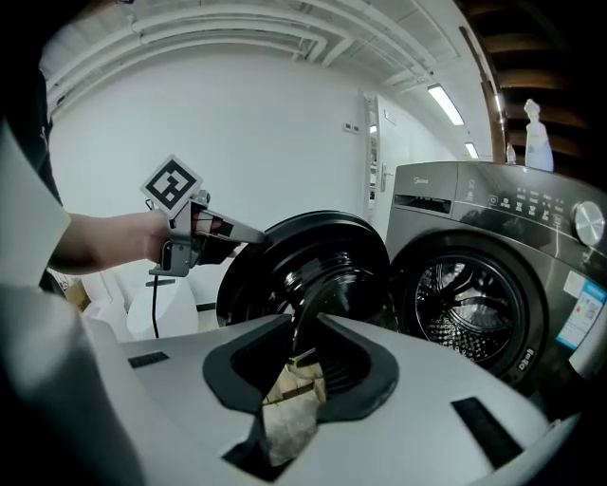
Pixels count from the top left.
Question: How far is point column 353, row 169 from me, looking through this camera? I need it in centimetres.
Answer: Close to 139.3 cm.

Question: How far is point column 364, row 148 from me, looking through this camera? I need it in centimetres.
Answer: Close to 135.9 cm.

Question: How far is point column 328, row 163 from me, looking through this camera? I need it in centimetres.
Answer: Close to 128.3 cm.

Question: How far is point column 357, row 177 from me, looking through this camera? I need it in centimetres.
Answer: Close to 143.8 cm.

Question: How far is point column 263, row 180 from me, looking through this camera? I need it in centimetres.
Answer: Close to 112.3 cm.

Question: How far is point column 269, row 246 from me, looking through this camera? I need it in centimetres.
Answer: Close to 22.2 cm.

